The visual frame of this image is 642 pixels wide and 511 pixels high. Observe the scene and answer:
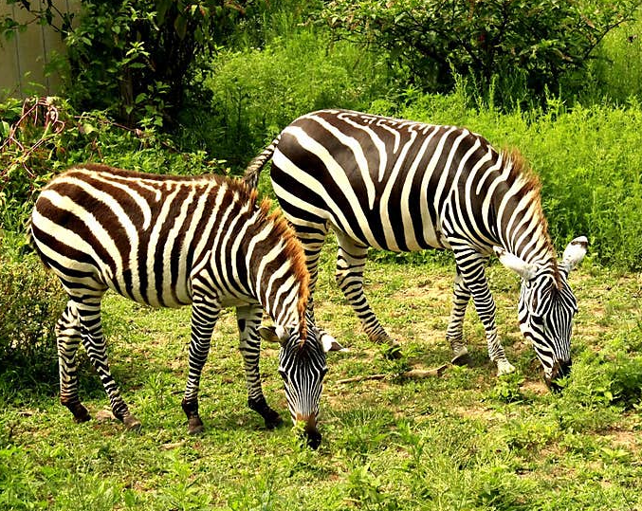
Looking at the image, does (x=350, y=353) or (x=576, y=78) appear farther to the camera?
(x=576, y=78)

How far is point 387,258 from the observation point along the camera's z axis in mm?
9638

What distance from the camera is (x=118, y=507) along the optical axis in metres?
5.54

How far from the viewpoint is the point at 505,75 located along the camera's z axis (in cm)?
1144

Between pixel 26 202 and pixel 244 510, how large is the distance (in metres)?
5.03

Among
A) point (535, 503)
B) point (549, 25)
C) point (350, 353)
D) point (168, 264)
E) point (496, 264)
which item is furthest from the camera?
point (549, 25)

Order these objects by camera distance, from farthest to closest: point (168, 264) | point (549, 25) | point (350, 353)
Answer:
point (549, 25)
point (350, 353)
point (168, 264)

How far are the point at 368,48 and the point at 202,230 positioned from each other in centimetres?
648

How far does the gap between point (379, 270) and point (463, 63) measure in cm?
337

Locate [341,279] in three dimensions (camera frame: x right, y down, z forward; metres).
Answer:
(0.16, 0.18, 8.05)

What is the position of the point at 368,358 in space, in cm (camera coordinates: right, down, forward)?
(34, 75, 773)

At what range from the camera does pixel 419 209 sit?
24.2ft

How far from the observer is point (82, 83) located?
1105cm

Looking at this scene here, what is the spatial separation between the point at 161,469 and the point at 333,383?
1.64m

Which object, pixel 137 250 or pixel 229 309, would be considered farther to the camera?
pixel 229 309

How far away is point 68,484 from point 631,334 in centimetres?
406

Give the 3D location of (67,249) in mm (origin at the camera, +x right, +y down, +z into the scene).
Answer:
(-1571, -35, 6565)

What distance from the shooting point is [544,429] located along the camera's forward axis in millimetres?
6242

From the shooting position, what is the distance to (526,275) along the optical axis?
22.0ft

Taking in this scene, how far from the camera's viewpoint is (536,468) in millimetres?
5896

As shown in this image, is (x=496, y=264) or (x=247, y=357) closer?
(x=247, y=357)

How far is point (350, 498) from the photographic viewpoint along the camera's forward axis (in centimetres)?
542

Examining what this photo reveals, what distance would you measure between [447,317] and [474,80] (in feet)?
11.5
